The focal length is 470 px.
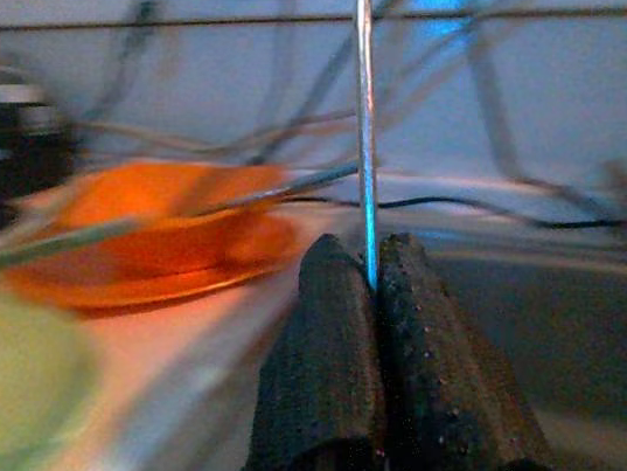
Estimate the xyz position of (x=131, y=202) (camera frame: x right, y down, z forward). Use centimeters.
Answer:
(-16.1, -2.9, 41.6)

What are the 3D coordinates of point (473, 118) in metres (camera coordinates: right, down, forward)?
(0.152, -0.111, 0.434)

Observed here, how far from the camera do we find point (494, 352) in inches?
2.52

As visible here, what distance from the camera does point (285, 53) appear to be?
47.8 cm

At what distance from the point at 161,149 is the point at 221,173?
0.543 ft

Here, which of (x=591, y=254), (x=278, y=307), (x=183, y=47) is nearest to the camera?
(x=278, y=307)

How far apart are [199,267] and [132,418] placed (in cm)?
14.5

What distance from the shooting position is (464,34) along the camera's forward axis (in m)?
0.407

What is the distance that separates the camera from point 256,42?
48.6cm

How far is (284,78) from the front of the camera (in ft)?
1.594

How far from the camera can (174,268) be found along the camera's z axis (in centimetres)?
33.3

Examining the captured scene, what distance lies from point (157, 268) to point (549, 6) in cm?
37.0

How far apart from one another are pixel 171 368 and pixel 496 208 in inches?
13.11

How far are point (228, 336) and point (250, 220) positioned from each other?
9.1 centimetres

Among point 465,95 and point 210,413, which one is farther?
point 465,95

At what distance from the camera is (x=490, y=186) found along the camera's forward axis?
44.4cm

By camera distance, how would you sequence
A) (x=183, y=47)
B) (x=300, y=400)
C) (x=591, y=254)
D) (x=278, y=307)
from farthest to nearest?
(x=183, y=47) > (x=591, y=254) > (x=278, y=307) > (x=300, y=400)

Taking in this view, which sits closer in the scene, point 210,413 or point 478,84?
point 210,413

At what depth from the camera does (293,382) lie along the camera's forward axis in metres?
0.061

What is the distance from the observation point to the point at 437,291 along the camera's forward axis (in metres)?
0.072

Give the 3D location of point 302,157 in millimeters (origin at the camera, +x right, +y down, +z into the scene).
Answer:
(-11, -86, 512)

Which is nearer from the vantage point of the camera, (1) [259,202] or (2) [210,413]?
(2) [210,413]

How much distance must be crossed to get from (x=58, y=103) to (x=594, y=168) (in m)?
0.636
